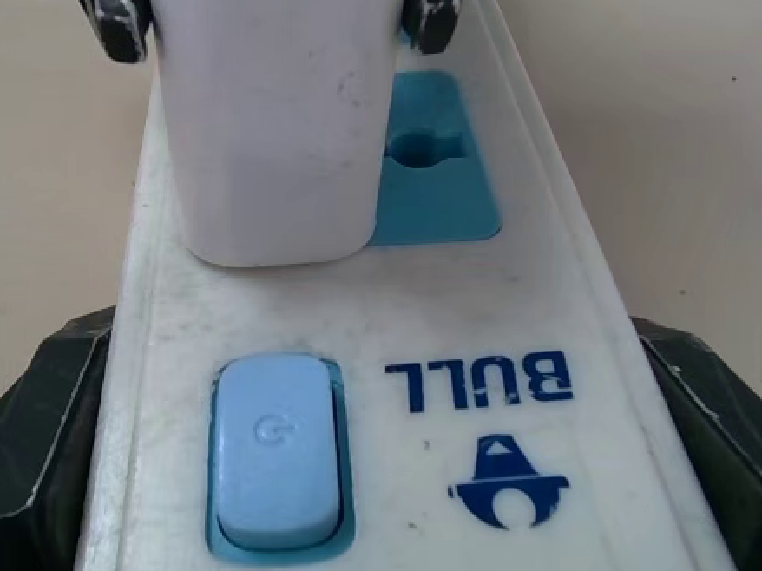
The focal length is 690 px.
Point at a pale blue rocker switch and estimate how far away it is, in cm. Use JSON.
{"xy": [271, 448], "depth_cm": 6.5}
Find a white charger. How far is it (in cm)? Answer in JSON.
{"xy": [268, 54], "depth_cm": 6.3}
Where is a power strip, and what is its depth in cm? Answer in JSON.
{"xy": [450, 313], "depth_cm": 7.6}
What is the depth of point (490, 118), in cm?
9.5
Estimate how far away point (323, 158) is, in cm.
7.2
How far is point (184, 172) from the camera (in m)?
0.074
